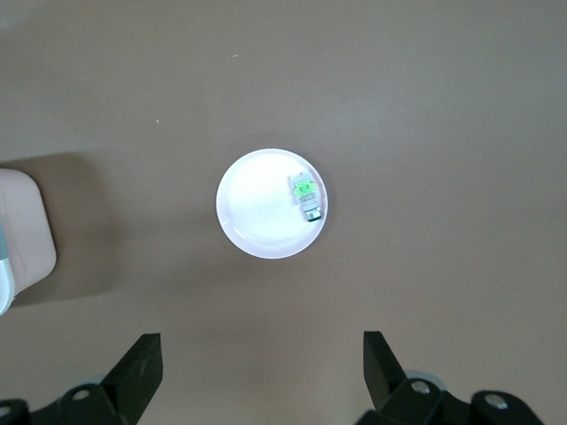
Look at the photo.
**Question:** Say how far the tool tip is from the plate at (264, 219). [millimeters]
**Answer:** 428 millimetres

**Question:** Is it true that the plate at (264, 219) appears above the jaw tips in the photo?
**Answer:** yes

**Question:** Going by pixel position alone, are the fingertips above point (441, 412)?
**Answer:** yes

